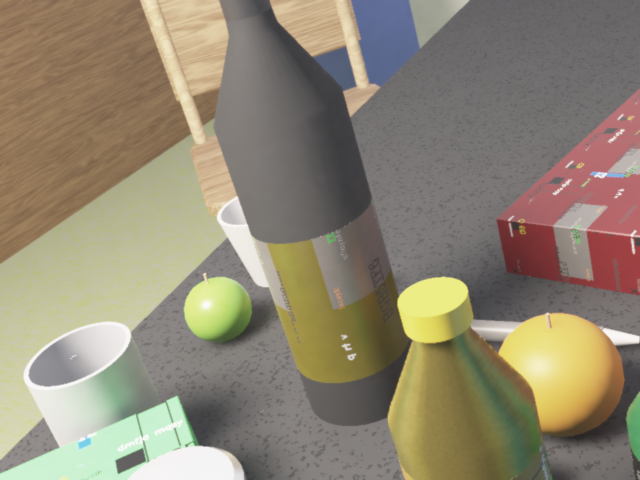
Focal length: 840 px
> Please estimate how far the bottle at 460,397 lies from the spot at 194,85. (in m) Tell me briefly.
Roughly 1.517 m.
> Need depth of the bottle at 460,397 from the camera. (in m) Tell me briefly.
About 0.352 m.
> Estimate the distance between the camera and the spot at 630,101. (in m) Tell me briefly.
It's roughly 0.852 m from the lens.
